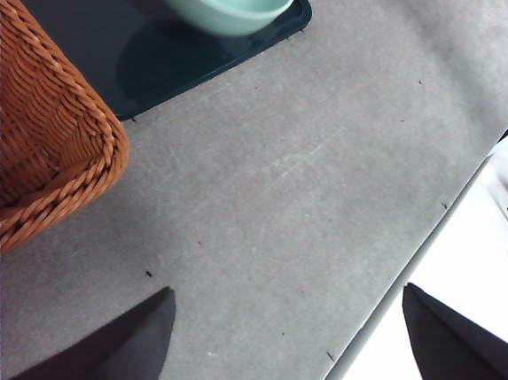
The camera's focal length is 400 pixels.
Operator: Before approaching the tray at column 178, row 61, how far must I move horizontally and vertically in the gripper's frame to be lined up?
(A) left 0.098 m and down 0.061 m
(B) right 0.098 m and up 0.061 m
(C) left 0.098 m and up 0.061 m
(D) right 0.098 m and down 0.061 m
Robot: C
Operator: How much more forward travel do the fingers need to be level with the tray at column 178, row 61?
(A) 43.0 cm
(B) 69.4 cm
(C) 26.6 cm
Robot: C
